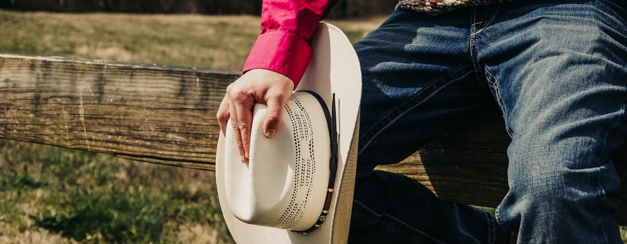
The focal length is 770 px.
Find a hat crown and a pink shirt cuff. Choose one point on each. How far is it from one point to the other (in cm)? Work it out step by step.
Hat crown: at (281, 167), depth ≈ 105.6 cm
Pink shirt cuff: at (280, 54), depth ≈ 107.6 cm
Offset in the image plane ≈ 15.6 cm
Depth offset = 107.6 − 105.6 = 2.0 cm
Total distance = √(offset in the image plane² + depth offset²) = √(15.6² + 2.0²) = 15.7 cm
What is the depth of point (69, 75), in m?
1.422
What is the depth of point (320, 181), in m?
1.049
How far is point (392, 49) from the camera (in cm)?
114.5
